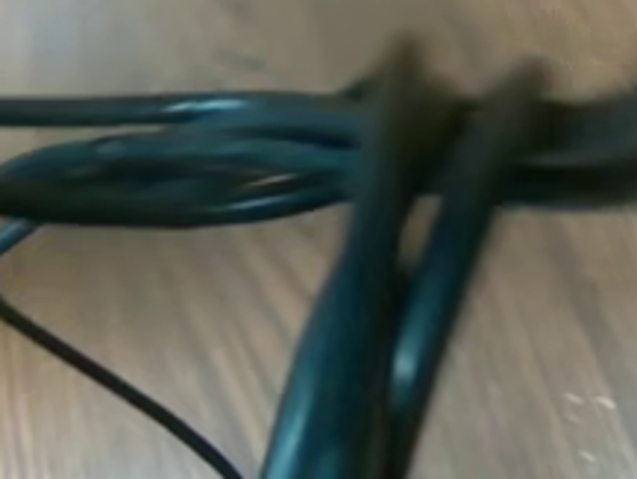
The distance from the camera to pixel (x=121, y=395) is 39cm.
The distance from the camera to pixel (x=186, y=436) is 37cm.
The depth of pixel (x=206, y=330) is 39cm.
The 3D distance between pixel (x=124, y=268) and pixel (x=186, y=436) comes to 9cm.
